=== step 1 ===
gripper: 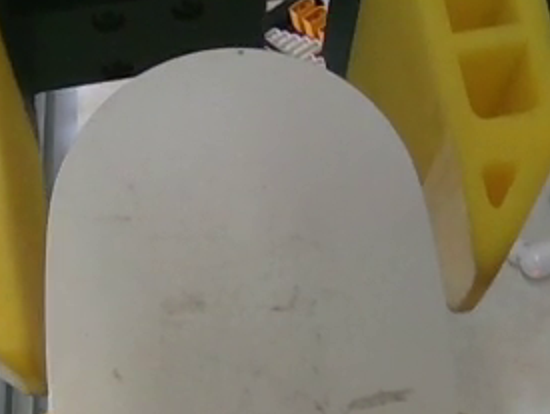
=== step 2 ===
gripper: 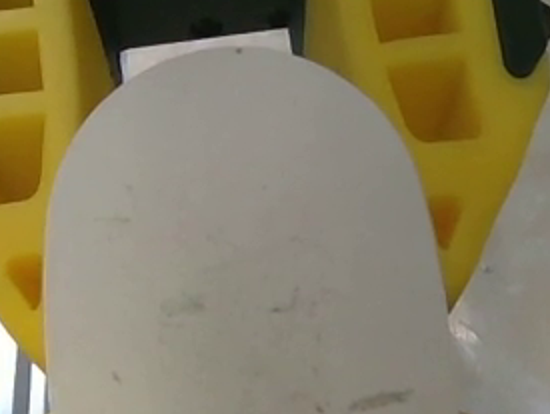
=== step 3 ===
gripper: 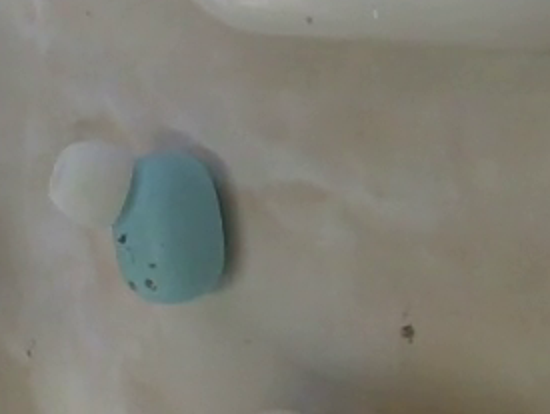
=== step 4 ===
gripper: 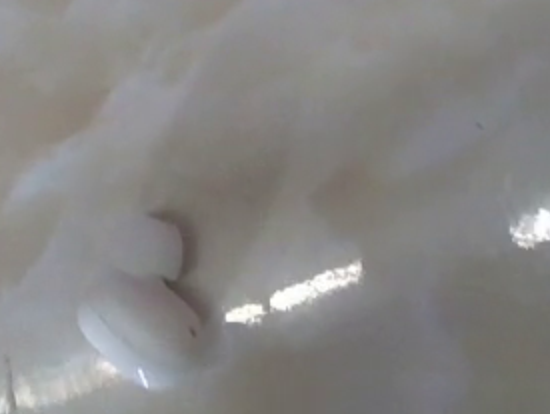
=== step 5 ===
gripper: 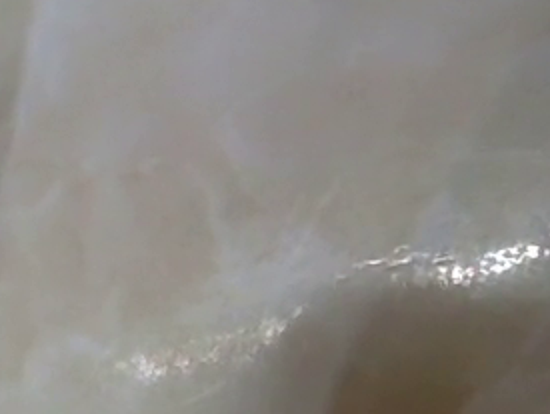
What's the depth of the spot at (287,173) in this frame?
The camera is 4.0 inches from the spot at (287,173).
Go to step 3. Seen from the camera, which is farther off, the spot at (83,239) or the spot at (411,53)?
The spot at (83,239), it's more distant.
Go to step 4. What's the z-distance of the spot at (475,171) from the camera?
It's 5.0 inches away.
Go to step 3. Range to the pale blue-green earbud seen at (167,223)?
About 4.1 inches.
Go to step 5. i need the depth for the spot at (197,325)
It's 4.3 inches away.
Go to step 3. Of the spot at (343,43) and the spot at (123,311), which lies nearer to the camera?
The closer one is the spot at (343,43).
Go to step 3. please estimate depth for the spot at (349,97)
Roughly 3.9 inches from the viewpoint.
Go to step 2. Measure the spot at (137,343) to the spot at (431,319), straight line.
It's about 1.1 inches.
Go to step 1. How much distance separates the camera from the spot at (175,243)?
I'd estimate 3.1 inches.
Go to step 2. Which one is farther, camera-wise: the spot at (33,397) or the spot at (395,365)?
That would be the spot at (33,397).
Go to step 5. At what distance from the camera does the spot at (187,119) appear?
Maybe 4.2 inches.
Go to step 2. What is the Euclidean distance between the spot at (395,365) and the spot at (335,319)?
Somewhere around 0.3 inches.
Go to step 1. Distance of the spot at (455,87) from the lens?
Looks like 4.2 inches.
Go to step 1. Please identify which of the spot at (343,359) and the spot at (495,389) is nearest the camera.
Going with the spot at (343,359).
